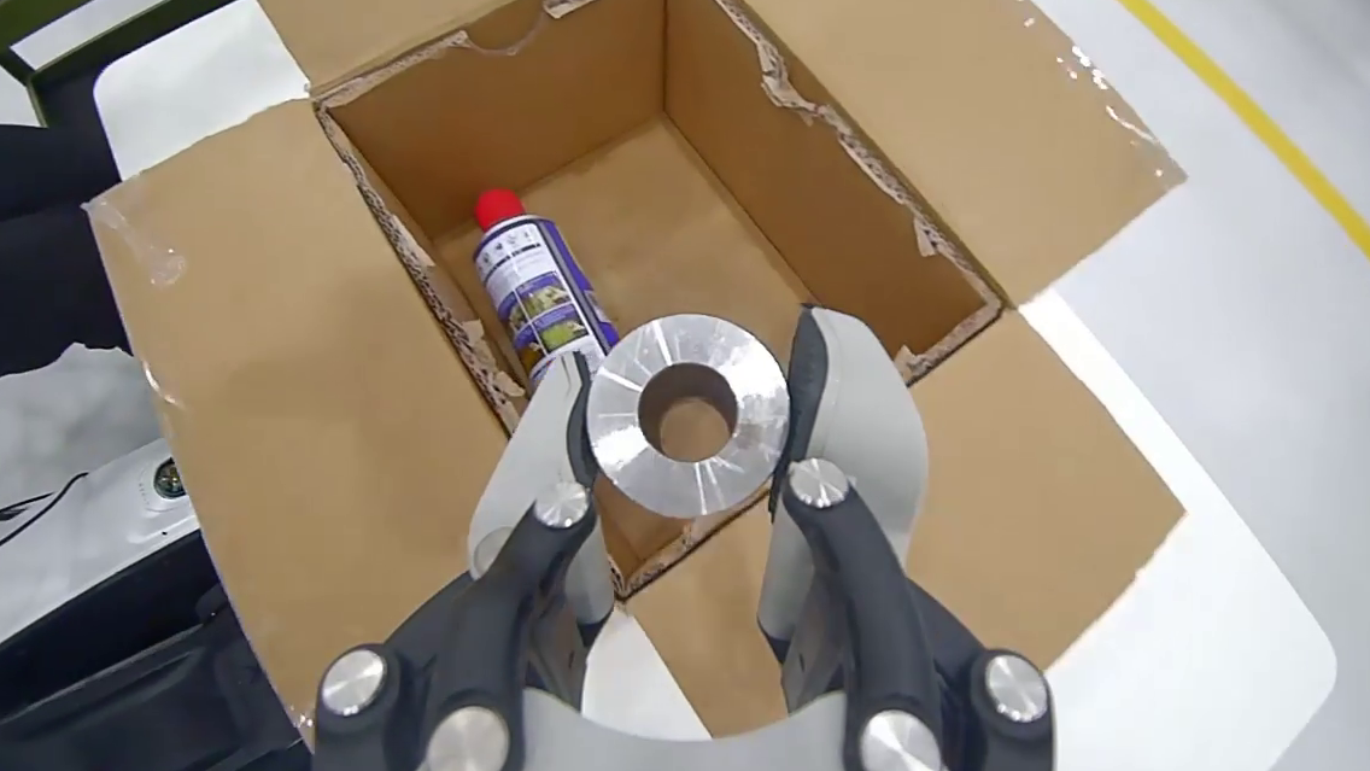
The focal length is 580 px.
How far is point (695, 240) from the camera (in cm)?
45.3
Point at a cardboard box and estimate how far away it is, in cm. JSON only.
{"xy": [780, 99], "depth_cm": 32.9}
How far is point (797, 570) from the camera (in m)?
0.088
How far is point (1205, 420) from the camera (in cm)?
111.1
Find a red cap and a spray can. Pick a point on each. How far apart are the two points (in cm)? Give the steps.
Red cap: pixel (496, 205), depth ~ 39.6 cm
Spray can: pixel (544, 298), depth ~ 36.2 cm
Gap in the image plane ~ 8.0 cm
Depth gap = 39.6 - 36.2 = 3.4 cm
Total distance = sqrt(gap in the image plane**2 + depth gap**2) = sqrt(8.0**2 + 3.4**2) = 8.7 cm
